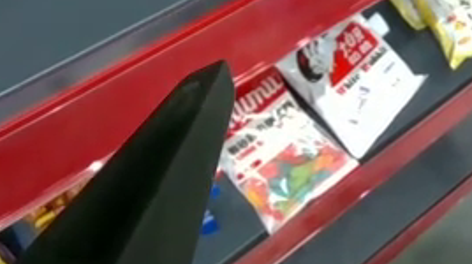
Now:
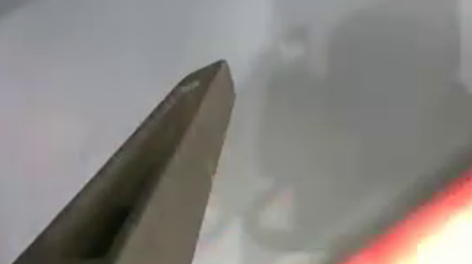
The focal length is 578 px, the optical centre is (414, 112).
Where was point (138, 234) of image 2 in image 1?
on the gripper
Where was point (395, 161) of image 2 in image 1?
out of view
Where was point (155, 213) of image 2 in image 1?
on the gripper
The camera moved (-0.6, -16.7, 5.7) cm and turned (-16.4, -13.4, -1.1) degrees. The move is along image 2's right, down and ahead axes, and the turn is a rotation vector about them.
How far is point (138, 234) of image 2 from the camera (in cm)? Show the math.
In image 1: it moves with the camera, so can't triangulate
Estimated depth ≈ 8.3 cm
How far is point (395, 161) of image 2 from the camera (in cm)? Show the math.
In image 1: out of view, so can't triangulate
Estimated depth ≈ 19.0 cm
